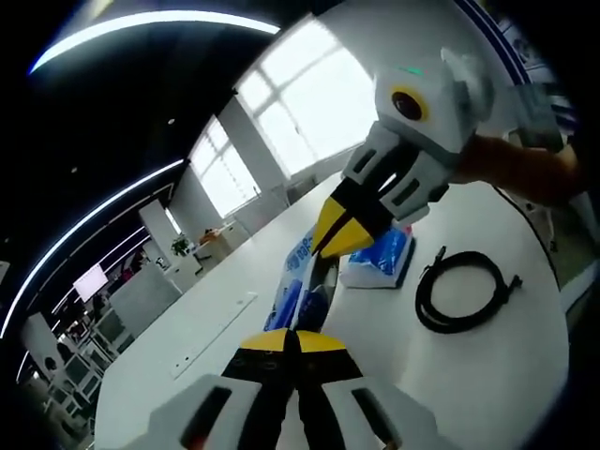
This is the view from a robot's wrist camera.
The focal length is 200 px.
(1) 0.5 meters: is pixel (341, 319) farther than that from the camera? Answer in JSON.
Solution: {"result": false}
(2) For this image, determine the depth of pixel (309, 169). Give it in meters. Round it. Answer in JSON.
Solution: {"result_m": 2.58}
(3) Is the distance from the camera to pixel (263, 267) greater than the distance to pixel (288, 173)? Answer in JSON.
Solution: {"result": false}
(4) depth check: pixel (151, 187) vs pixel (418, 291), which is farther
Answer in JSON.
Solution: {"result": "pixel (151, 187)"}
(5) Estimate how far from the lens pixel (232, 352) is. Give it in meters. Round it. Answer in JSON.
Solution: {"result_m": 0.30}
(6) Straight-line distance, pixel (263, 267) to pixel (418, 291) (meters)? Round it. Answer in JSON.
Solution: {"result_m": 0.47}
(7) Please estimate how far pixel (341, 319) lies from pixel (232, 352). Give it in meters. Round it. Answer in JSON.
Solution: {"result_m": 0.21}
